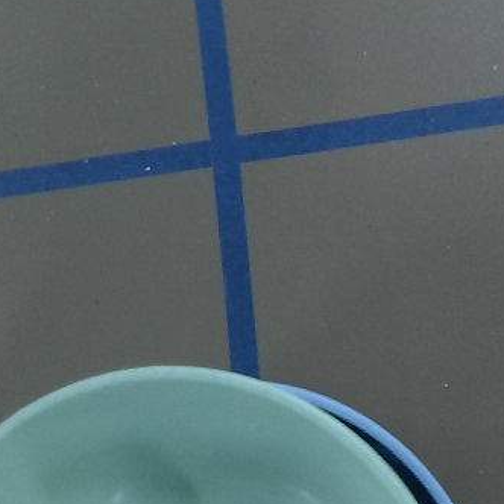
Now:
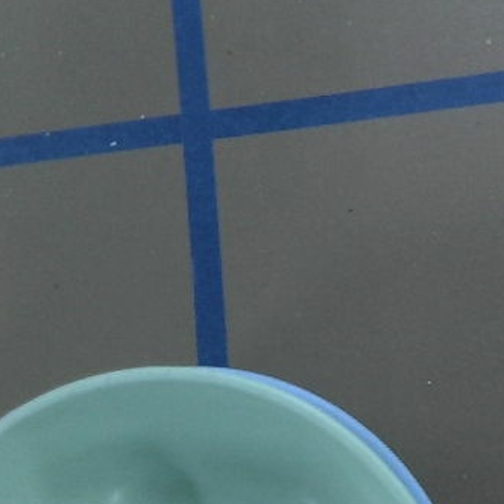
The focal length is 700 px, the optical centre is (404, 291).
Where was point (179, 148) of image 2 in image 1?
[210, 171]
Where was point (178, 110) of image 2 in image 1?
[207, 136]
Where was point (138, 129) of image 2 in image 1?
[171, 155]
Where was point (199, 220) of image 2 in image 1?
[230, 239]
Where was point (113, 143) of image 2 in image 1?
[147, 168]
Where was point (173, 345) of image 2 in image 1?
[208, 355]
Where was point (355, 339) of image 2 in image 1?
[377, 346]
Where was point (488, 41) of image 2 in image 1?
[494, 67]
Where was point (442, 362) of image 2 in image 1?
[458, 366]
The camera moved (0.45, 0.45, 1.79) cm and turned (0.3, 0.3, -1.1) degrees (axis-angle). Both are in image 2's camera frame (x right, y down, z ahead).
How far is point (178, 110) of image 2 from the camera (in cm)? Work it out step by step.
In image 1: (207, 136)
Lens distortion: small
Without the rotation = (207, 136) rotated by (-0.3, -0.3, 1.1) degrees = (206, 136)
Disparity in x = 206 − 178 = 28 px
Pixels from centre = 206 − 404 = -198 px
Depth = (focal length × move right − pixels from centre × move ahead) / disparity = (700 × 0.45 − (-198) × 1.79) / 28 = (315 − (-354.42)) / 28 = 669.42 / 28 = 23.9 cm
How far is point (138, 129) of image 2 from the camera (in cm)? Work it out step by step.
In image 1: (171, 155)
Lens distortion: small
Without the rotation = (171, 155) rotated by (-0.3, -0.3, 1.1) degrees = (170, 154)
Disparity in x = 170 − 138 = 32 px
Pixels from centre = 170 − 404 = -234 px
Depth = (focal length × move right − pixels from centre × move ahead) / disparity = (700 × 0.45 − (-234) × 1.79) / 32 = (315 − (-418.86)) / 32 = 733.86 / 32 = 22.9 cm
